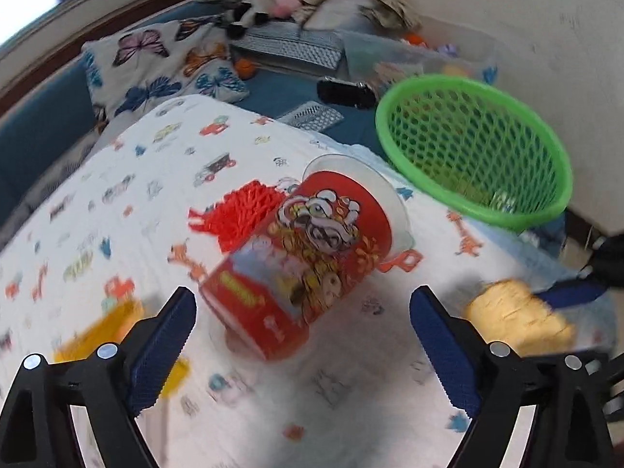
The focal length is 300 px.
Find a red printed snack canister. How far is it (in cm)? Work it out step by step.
Location: (343, 222)
Opposite edges: (271, 213), (344, 295)
Span in the image = sqrt((344 - 271)^2 + (295 - 213)^2) = 110 px
Physical span: about 6.1 cm
Distance = focal length * physical span / span in the image = 300 * 6.1 / 110 = 16.6 cm
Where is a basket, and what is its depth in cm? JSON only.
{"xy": [468, 143], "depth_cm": 43.3}
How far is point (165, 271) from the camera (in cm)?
24.6
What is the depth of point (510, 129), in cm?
35.9
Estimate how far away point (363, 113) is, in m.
0.834
